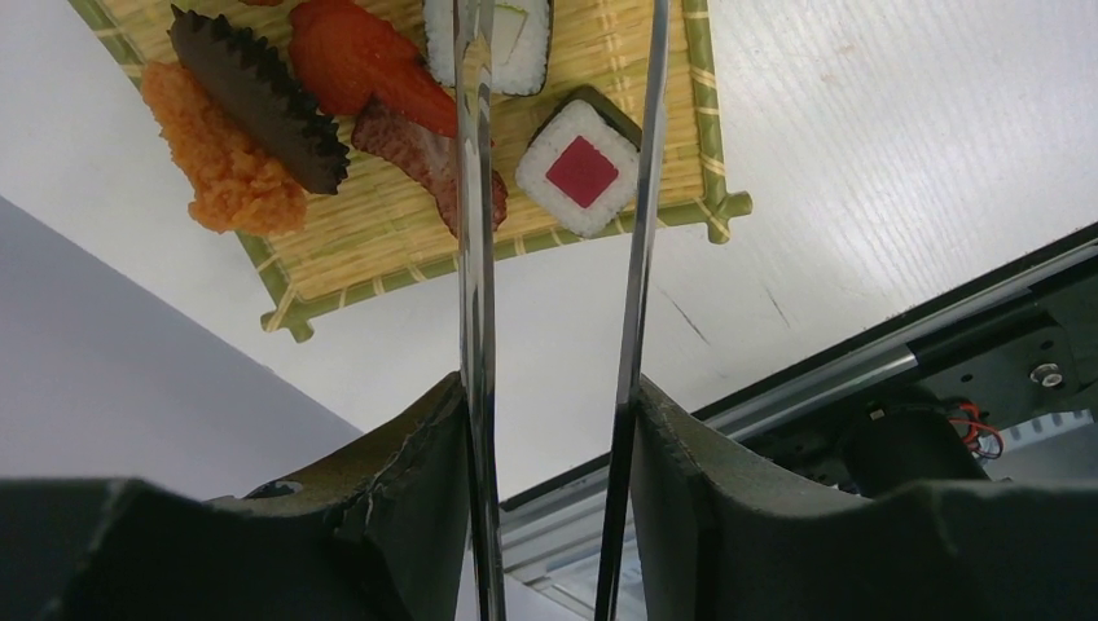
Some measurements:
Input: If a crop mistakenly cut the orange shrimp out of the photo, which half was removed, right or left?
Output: left
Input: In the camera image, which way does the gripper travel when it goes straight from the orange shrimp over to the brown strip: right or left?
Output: right
